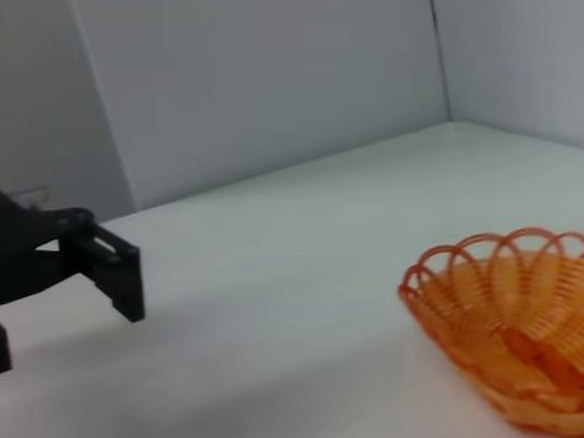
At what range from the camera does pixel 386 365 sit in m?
0.439

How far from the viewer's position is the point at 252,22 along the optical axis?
33.03 inches

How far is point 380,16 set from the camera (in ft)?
2.903

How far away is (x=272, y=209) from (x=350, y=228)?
0.115 m

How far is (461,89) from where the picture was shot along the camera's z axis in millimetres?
902

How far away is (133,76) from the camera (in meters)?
0.816

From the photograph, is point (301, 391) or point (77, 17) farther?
point (77, 17)

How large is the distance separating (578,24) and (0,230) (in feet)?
1.745

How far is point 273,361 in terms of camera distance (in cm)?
47.1

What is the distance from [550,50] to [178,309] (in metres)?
0.431

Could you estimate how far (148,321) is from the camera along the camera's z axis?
564mm

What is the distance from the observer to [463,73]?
889mm

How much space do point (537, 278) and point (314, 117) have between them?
18.72 inches

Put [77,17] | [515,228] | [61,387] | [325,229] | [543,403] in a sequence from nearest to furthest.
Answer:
[543,403], [61,387], [515,228], [325,229], [77,17]

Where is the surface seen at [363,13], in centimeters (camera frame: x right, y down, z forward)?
(8.0, -23.1, 87.8)

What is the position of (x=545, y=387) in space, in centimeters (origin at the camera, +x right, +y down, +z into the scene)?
(12.3, 8.2, 37.8)

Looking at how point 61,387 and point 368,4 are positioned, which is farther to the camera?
point 368,4

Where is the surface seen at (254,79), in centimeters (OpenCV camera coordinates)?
(-4.1, -15.1, 85.4)

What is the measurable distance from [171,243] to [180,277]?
0.289ft

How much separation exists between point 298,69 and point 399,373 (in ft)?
1.664

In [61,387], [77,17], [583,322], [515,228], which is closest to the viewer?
[583,322]

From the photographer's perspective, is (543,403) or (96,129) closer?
(543,403)

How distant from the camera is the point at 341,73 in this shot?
34.86 inches
